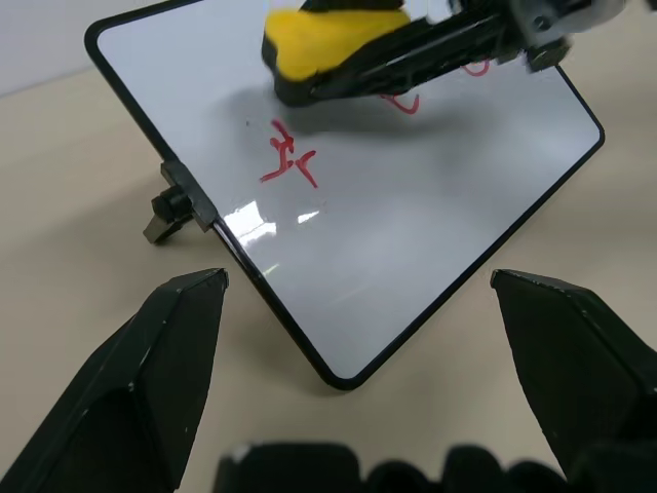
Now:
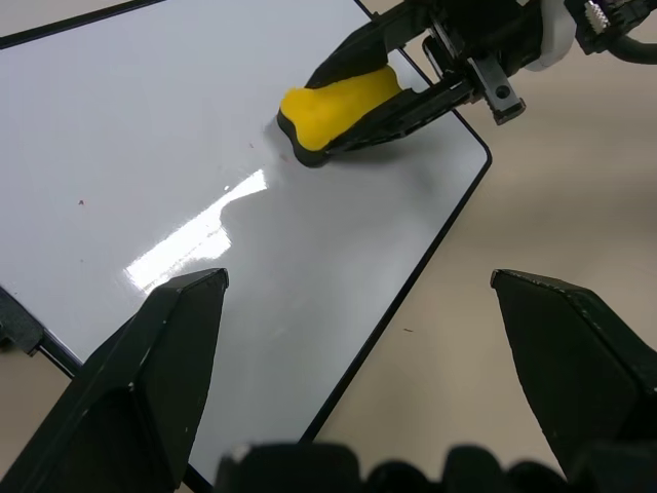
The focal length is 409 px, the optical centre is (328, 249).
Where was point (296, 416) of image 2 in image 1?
[390, 325]
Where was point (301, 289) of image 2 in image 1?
[407, 224]
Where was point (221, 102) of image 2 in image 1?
hidden
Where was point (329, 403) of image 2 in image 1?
[418, 322]
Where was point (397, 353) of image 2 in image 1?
[483, 297]
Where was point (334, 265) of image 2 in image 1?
[438, 211]
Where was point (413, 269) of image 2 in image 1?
[508, 229]
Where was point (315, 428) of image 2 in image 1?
[405, 339]
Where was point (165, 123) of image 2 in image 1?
hidden
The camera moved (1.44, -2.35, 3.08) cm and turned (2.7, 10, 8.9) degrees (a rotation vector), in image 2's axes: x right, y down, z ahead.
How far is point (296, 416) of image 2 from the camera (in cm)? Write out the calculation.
In image 1: (390, 325)
Lens distortion: small
Without the rotation = (390, 325) rotated by (-2.7, -10, -8.9) degrees = (331, 339)
Parallax in y = 339 − 416 = -77 px
Pixels from centre = 339 − 249 = 90 px
Depth = (focal length × move down − pixels from centre × move ahead) ÷ parallax = (409 × (-2.35) − 90 × 3.08) ÷ (-77) = (-961.15 − 277.2) ÷ (-77) = -1238.35 ÷ (-77) = 16.1 cm
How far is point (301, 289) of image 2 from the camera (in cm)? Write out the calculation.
In image 1: (407, 224)
Lens distortion: small
Without the rotation = (407, 224) rotated by (-2.7, -10, -8.9) degrees = (332, 237)
Parallax in y = 237 − 289 = -52 px
Pixels from centre = 237 − 249 = -12 px
Depth = (focal length × move down − pixels from centre × move ahead) ÷ parallax = (409 × (-2.35) − (-12) × 3.08) ÷ (-52) = (-961.15 − (-36.96)) ÷ (-52) = -924.19 ÷ (-52) = 17.8 cm
